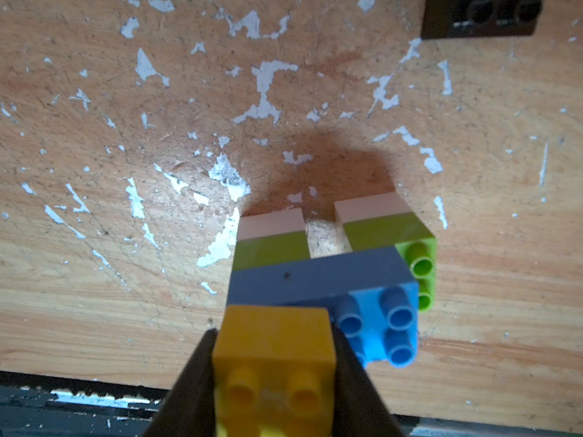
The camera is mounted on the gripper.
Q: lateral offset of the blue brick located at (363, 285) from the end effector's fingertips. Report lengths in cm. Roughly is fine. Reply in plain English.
Seen from the wrist camera, the blue brick located at (363, 285) is offset from the fingertips by 3cm right.

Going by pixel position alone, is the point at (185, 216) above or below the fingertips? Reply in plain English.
In the 2D image, the point at (185, 216) is above the fingertips.

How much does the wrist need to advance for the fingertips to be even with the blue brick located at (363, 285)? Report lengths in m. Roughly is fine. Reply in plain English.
Counting only the direction the gripper points, the blue brick located at (363, 285) is ahead of the jaw tips by 0.01m.

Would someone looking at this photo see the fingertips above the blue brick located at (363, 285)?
No.

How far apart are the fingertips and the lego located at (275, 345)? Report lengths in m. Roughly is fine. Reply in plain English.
Measured from the fingertips, the lego located at (275, 345) is 0.02m away.

